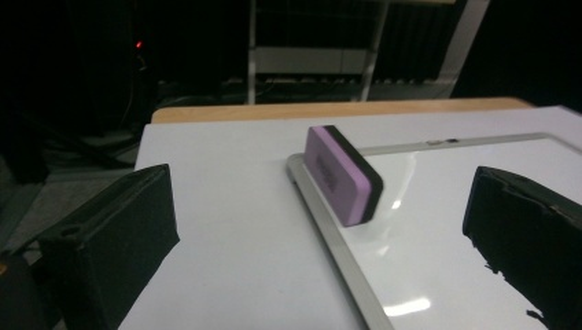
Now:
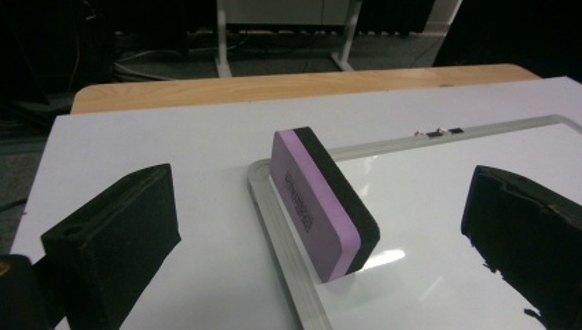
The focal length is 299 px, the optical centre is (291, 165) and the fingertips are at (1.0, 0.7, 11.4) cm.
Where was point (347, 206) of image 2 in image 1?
[361, 166]
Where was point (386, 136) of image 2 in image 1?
[395, 144]
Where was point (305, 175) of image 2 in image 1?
[331, 150]
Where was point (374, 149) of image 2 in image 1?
[384, 150]
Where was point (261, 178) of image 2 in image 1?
[297, 164]
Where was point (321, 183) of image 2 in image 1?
[343, 155]
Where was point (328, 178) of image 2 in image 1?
[347, 152]
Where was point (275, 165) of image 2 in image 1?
[308, 153]
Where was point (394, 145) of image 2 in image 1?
[401, 148]
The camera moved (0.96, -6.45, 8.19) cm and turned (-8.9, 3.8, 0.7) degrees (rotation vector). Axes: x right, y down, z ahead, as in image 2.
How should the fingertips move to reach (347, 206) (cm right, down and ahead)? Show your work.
Same point in image 1: (361, 166)
Lens distortion: small
Corrected for the turn = (361, 166) rotated by (8.9, -3.8, -0.7) degrees = (341, 119)
Disparity in y = 119 − 206 = -87 px
Pixels from centre = 119 − 165 = -46 px
Depth = (focal length × move down − pixels from centre × move ahead) / disparity = (299 × (-6.45) − (-46) × 8.19) / (-87) = (-1928.55 − (-376.74)) / (-87) = -1551.81 / (-87) = 17.8 cm
Right of the camera = (x − centre x) × depth / focal length = (347 − 291) × 17.8 / 299 = 3.3 cm
Down from the camera = (y − centre y) × depth / focal length = (206 − 165) × 17.8 / 299 = 2.4 cm
Offset = (right, down, depth) − fingertips = (3.3, 2.4, 17.8) − (1.0, 0.7, 11.4) = (2.3, 1.7, 6.4) cm
Between the fingers? no
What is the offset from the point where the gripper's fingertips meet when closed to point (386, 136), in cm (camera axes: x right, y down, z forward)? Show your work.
Same point in image 1: (395, 144)
Lens distortion: small
Corrected for the turn = (395, 144) rotated by (8.9, -3.8, -0.7) degrees = (375, 96)
Disparity in y = 96 − 136 = -40 px
Pixels from centre = 96 − 165 = -69 px
Depth = (focal length × move down − pixels from centre × move ahead) / disparity = (299 × (-6.45) − (-69) × 8.19) / (-40) = (-1928.55 − (-565.11)) / (-40) = -1363.44 / (-40) = 34.1 cm
Right of the camera = (x − centre x) × depth / focal length = (386 − 291) × 34.1 / 299 = 10.8 cm
Down from the camera = (y − centre y) × depth / focal length = (136 − 165) × 34.1 / 299 = -3.3 cm
Offset = (right, down, depth) − fingertips = (10.8, -3.3, 34.1) − (1.0, 0.7, 11.4) = (9.8, -4.0, 22.7) cm
Between the fingers? no
